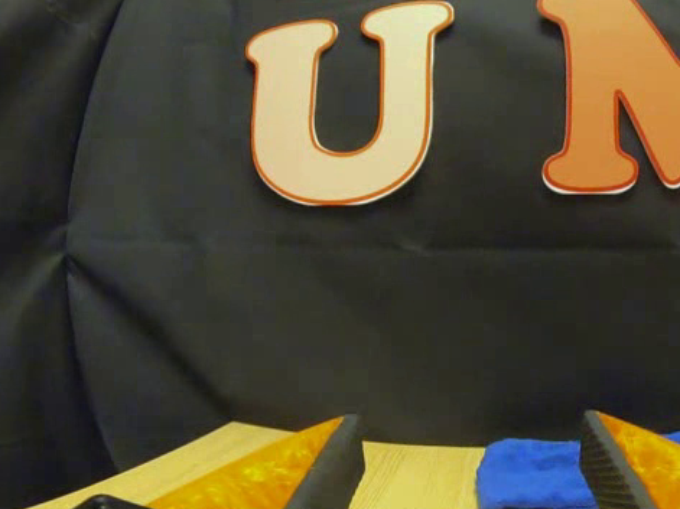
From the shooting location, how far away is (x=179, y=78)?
68.6 cm

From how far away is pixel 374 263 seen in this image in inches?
23.93

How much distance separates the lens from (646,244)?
1.509 ft

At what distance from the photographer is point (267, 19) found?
64.8cm

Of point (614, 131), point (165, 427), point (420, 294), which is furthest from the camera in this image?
point (165, 427)

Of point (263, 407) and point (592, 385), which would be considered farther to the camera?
point (263, 407)

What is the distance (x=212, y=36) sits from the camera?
0.68 meters

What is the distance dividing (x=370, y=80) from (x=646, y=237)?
1.424ft

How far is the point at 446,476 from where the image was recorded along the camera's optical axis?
532 millimetres

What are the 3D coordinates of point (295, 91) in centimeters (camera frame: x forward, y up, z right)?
(63.2, 26.3, -7.5)

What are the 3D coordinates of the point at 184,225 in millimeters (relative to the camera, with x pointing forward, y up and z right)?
(694, 47, -246)

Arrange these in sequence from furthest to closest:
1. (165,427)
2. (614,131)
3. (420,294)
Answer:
(165,427)
(420,294)
(614,131)

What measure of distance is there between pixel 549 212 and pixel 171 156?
0.57 m

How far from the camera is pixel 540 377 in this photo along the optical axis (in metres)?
0.54

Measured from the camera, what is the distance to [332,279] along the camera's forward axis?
634 mm

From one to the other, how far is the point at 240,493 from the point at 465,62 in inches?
22.93

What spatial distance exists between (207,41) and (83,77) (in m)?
0.24

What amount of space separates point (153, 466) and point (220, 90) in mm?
627

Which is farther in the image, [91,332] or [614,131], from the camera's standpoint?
[91,332]

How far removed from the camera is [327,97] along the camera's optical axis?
621mm

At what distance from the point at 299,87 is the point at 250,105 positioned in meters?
0.09

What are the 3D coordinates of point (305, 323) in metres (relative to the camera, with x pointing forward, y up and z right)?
(0.660, -0.112, -0.053)

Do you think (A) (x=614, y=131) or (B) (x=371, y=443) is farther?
(B) (x=371, y=443)
